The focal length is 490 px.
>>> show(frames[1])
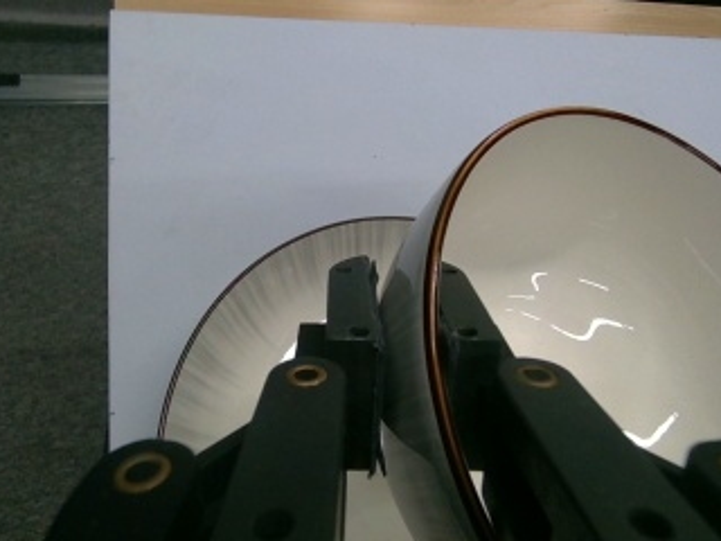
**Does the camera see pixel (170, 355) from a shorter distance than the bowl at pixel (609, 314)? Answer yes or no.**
no

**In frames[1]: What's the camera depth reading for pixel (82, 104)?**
1183 mm

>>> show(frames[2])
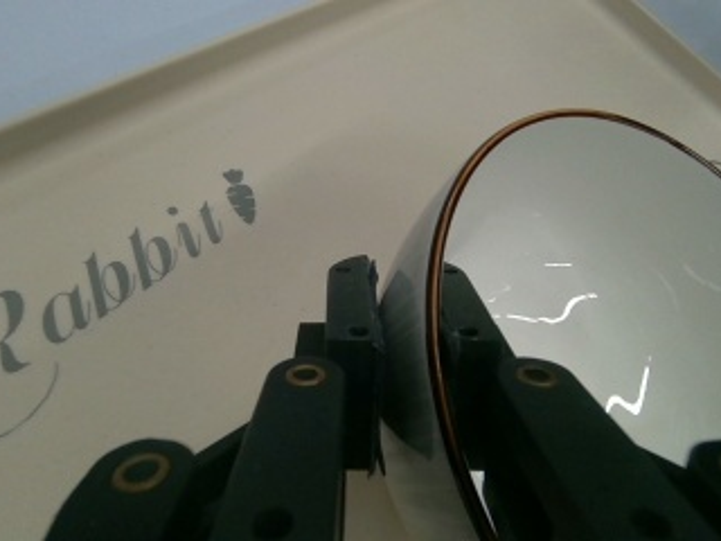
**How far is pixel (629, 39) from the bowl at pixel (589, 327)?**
224 mm

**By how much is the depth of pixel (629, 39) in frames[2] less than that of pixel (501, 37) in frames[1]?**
96 mm

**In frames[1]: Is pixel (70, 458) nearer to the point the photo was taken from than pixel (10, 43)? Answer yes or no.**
yes

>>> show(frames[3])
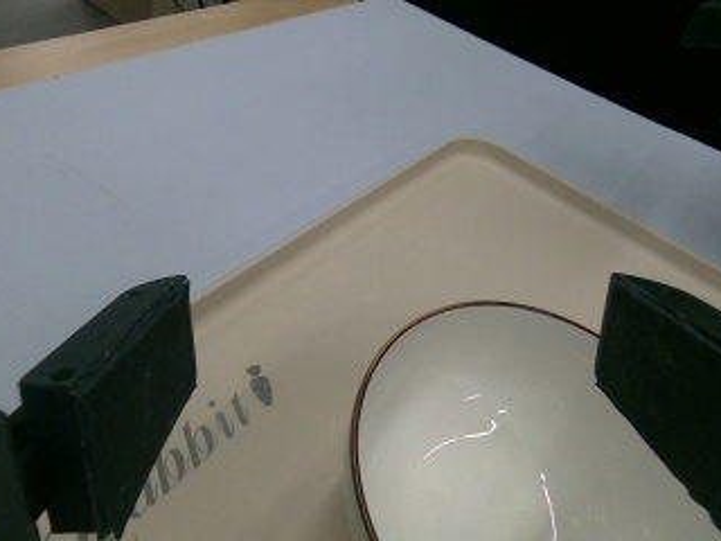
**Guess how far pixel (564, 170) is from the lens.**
381 mm

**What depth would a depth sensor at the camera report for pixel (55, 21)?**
1515 mm

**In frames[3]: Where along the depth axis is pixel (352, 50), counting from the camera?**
452 mm

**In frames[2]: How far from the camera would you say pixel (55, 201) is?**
135 mm

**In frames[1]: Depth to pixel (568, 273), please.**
122 mm

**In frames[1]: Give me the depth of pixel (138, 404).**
174 mm

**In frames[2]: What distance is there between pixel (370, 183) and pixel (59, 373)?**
112 mm

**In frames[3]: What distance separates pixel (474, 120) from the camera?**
407 mm

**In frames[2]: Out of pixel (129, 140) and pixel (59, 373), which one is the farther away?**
pixel (129, 140)

